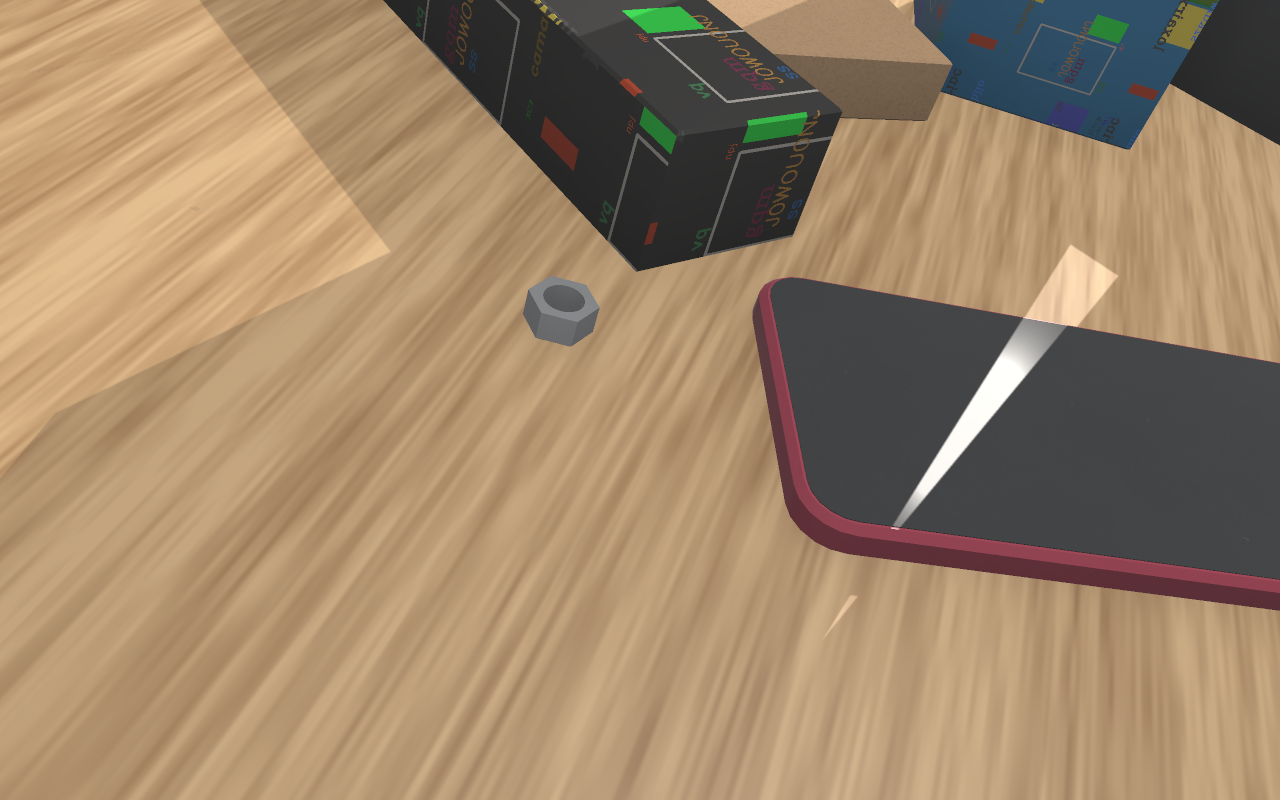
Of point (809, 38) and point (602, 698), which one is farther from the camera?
point (809, 38)

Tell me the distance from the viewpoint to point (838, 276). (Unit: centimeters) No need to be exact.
28 cm

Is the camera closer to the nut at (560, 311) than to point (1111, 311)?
yes

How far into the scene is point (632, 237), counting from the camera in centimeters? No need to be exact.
26 cm

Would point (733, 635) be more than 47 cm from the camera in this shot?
no

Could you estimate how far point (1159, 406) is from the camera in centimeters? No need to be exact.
26 cm

